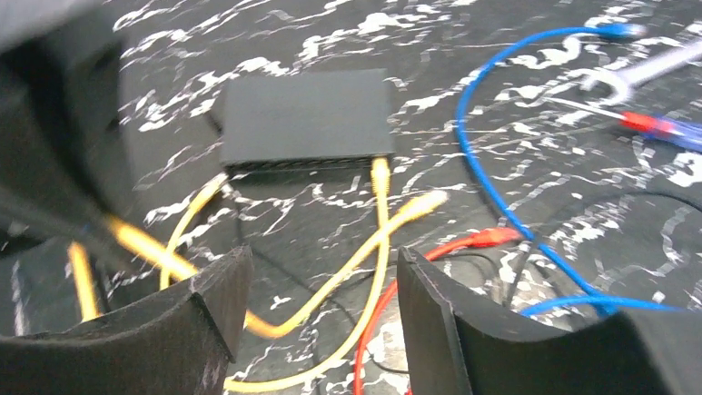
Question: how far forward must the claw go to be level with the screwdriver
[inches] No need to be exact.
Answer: about 8 in

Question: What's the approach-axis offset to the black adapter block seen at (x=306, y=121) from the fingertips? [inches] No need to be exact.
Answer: about 9 in

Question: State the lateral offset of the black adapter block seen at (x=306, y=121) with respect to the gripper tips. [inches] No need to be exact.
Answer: left by 1 in

